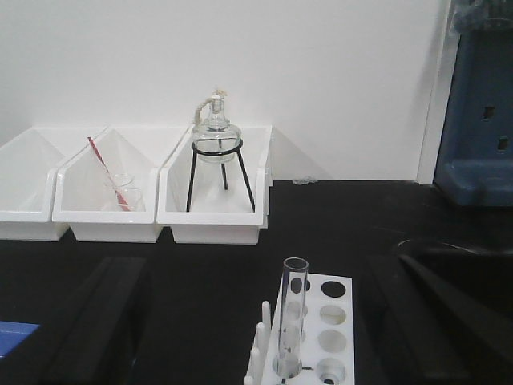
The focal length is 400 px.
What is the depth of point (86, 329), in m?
0.081
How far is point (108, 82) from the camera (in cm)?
72.0
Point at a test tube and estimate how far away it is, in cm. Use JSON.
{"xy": [287, 366], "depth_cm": 31.2}
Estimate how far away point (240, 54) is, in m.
0.675
